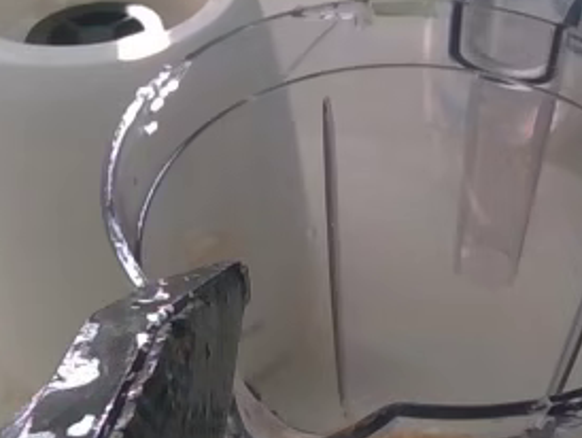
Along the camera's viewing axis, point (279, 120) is 9.2 inches out.
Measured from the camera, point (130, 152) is 7.3 inches away.
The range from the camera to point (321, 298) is 11.5 inches.
